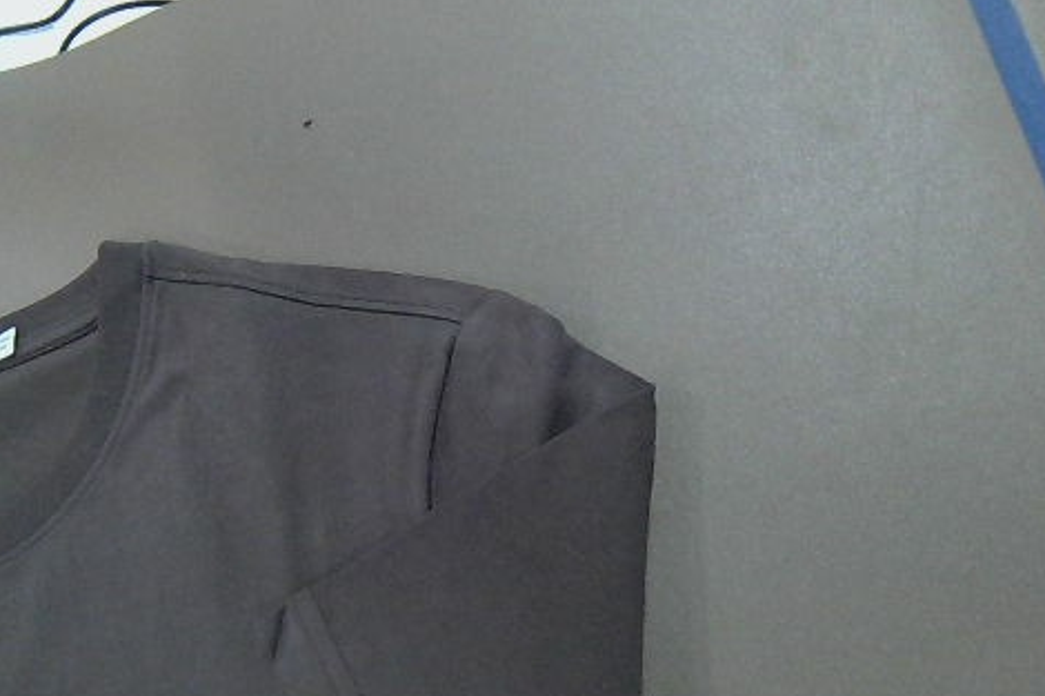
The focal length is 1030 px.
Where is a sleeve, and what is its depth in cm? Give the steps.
Location: (472, 645)
Edges: (279, 651), (639, 654)
Size in pixels = √((639 − 279)² + (654 − 651)²) = 360 px
True size ≈ 11.3 cm
Depth = focal length × true size / size in pixels = 1030 × 11.3 / 360 = 32.3 cm
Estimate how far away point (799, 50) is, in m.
0.318
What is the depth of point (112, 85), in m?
0.409
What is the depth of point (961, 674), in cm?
26.5
